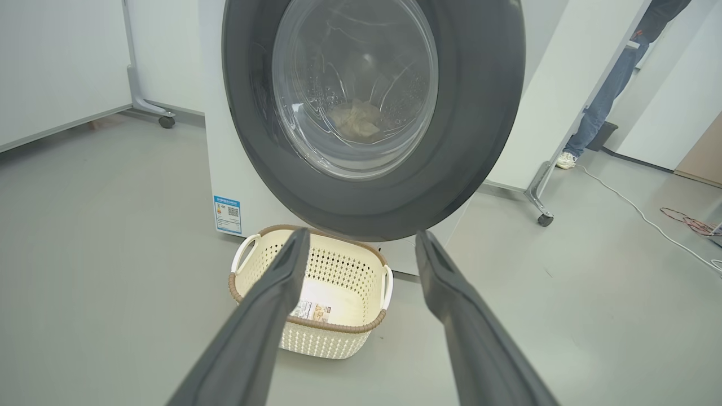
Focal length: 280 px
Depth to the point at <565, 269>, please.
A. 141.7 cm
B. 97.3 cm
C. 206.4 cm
B. 97.3 cm
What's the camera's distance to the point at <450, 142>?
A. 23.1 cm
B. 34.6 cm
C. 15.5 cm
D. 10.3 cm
B. 34.6 cm
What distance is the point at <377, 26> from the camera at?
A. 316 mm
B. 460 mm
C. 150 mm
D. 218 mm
B. 460 mm
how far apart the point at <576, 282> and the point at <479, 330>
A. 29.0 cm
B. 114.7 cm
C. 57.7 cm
B. 114.7 cm
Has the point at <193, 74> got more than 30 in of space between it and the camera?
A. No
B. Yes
B. Yes
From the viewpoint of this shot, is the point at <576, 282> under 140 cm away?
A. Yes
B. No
A. Yes
